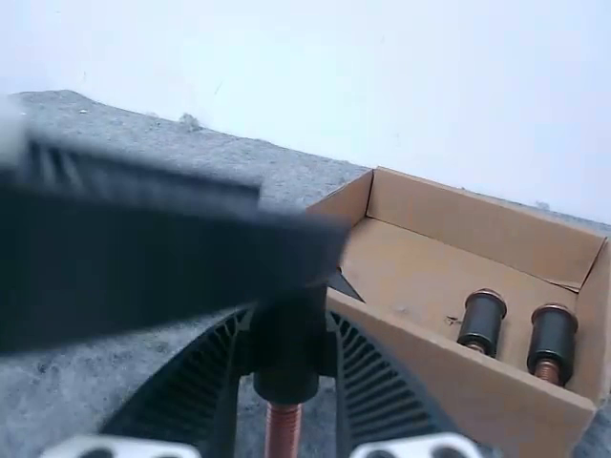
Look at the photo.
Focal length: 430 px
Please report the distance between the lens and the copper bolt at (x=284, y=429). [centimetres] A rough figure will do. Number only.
11

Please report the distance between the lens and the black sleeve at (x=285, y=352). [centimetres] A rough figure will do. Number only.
11

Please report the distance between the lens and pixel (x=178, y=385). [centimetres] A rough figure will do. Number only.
9

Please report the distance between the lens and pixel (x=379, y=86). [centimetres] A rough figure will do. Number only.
42

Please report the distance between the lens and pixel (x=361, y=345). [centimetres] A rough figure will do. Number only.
10

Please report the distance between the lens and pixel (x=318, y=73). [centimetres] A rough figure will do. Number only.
44

